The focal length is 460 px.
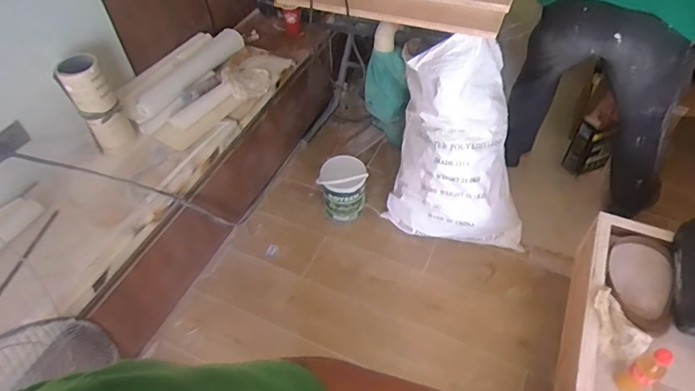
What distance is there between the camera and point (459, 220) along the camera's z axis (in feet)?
5.181

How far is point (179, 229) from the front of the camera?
1438mm

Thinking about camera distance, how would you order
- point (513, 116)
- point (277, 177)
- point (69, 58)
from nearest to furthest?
point (69, 58)
point (513, 116)
point (277, 177)

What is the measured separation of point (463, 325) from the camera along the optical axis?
153.2 centimetres

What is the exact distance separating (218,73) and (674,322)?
1.541m

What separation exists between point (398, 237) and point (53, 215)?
1.134 meters

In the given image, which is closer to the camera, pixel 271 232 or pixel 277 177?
pixel 271 232

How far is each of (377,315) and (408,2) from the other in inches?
39.58

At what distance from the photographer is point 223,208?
166.1cm

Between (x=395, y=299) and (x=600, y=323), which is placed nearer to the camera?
(x=600, y=323)

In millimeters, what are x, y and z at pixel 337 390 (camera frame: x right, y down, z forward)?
(-9, 171, 405)

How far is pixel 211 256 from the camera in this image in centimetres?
169.8

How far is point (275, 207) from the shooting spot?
1901 millimetres

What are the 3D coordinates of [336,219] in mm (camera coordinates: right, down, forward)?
(-45, 93, 1782)

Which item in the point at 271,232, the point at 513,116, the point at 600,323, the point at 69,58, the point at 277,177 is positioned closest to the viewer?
the point at 600,323

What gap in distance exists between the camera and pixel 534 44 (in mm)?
1372

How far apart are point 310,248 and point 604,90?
1.221 m

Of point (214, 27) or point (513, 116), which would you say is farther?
point (214, 27)

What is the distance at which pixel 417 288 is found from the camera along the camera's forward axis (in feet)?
5.287

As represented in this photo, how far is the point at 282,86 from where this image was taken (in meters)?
1.772

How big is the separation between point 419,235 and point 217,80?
0.916m

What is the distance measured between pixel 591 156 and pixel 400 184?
712 mm

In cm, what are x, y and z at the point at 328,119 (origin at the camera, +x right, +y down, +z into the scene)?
(-9.0, -35.4, 212.9)
